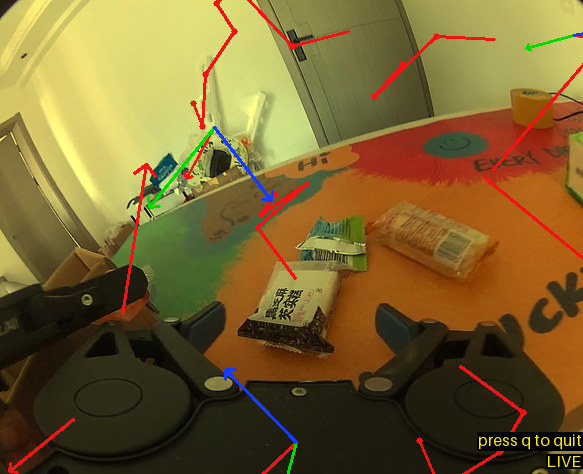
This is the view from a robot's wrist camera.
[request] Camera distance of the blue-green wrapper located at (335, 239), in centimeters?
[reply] approximately 21.1 centimetres
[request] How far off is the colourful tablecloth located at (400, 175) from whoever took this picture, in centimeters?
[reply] approximately 29.5 centimetres
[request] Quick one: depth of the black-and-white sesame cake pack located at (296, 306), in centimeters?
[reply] approximately 16.1 centimetres
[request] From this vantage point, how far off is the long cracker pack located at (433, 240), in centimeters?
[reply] approximately 16.8 centimetres
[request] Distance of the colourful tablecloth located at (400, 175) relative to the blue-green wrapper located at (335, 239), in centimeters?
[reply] approximately 14.3 centimetres
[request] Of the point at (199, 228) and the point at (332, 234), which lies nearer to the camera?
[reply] the point at (332, 234)
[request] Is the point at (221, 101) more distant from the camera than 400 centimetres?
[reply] no
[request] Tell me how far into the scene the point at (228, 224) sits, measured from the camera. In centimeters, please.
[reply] approximately 36.0 centimetres
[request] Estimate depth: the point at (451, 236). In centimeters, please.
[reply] approximately 16.3 centimetres
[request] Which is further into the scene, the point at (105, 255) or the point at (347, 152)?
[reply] the point at (105, 255)
